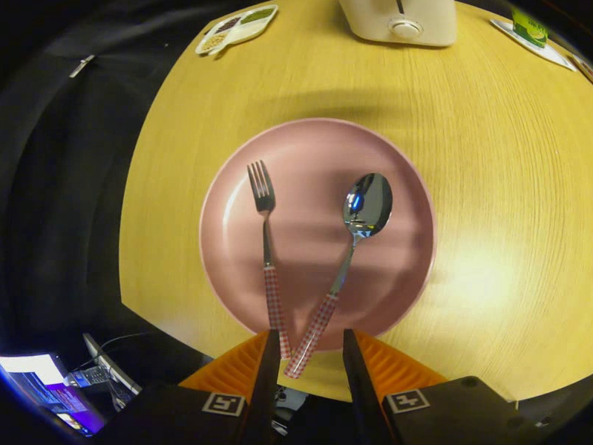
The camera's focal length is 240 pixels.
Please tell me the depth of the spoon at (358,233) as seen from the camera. 0.190 m
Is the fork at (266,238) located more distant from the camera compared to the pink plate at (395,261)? Yes
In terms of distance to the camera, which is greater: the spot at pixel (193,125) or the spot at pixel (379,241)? The spot at pixel (193,125)
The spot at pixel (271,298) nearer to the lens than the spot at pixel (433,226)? No
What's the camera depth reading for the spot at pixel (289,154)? 0.222 m
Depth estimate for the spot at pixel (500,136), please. 0.154 m
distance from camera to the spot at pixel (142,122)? 0.662 m
